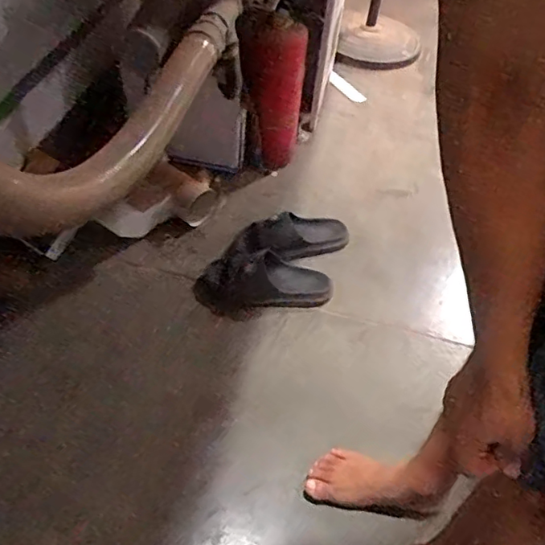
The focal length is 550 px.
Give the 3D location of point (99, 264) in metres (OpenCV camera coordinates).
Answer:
(-0.374, -0.016, 1.181)

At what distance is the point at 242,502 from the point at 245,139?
2.779 feet

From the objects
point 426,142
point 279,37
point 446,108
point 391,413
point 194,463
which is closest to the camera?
point 446,108

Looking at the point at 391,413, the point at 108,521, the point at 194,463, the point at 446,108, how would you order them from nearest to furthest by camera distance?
the point at 446,108 < the point at 108,521 < the point at 194,463 < the point at 391,413

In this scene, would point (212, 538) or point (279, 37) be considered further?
point (279, 37)

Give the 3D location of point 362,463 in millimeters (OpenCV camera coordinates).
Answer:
(154, 324, 928)

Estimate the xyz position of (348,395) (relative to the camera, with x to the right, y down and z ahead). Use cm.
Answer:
(15.1, 24.5, 108.6)

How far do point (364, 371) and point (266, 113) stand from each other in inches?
26.27

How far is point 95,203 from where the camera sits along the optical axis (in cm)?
76.4

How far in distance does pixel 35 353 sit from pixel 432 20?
5.785 ft

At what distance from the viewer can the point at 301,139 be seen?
5.006ft

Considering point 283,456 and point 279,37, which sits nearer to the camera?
point 283,456

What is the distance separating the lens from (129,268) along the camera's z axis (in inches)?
47.57

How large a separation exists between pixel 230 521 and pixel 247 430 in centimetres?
16.5

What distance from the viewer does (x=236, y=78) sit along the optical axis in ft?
3.613

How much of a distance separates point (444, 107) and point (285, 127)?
1.085 m

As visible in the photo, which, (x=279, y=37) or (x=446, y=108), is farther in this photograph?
(x=279, y=37)

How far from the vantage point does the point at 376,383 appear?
1100 mm

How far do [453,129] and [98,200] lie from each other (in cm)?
53.8

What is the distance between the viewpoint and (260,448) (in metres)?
0.997

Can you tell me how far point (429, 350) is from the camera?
1138 millimetres

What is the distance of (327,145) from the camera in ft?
5.446

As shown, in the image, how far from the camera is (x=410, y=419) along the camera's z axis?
103.4cm
